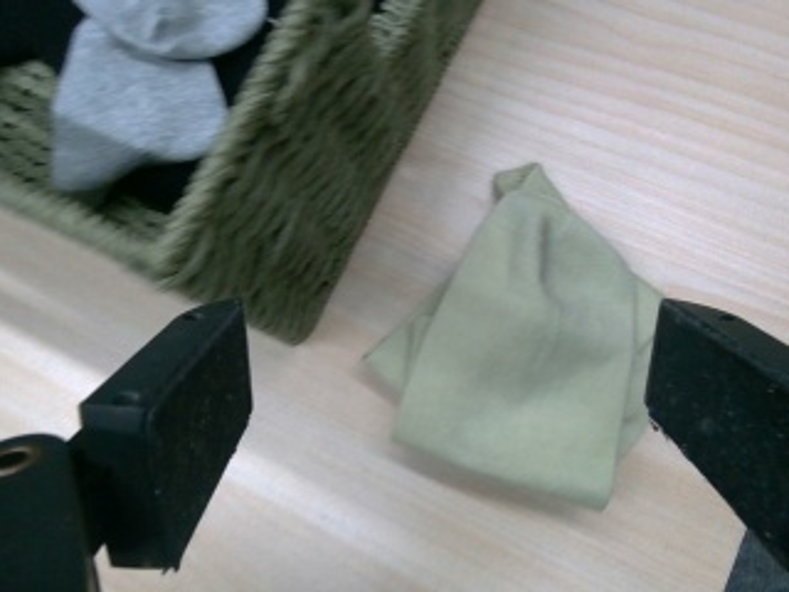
[request] Tell me how wide the olive cloth near x=511, y=363 is. Answer in a sentence.
[reply] The true width of the olive cloth near x=511, y=363 is 94 mm.
[request] How far apart are the olive cloth near x=511, y=363 and the light grey sock near x=181, y=30 in real space, point to point? Reply in plain English.
[reply] Straight-line distance, the olive cloth near x=511, y=363 to the light grey sock near x=181, y=30: 202 mm.
[request] camera to the olive cloth near x=511, y=363 distance pls
Answer in a sentence.
[reply] In camera coordinates, the olive cloth near x=511, y=363 has a depth of 210 mm.
